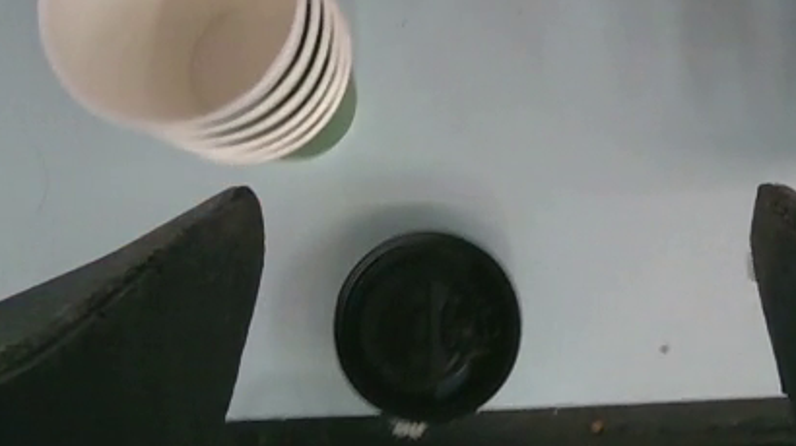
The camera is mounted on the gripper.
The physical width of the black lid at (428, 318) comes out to 3.6 in.
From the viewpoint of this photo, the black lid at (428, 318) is 16.6 in away.
